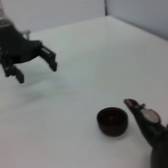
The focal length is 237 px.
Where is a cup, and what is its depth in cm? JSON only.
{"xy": [112, 121], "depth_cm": 41.3}
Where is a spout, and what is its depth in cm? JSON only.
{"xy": [141, 114], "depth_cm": 28.6}
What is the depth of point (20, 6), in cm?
88.6
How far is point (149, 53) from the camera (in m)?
0.660
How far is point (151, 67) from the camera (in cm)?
58.6
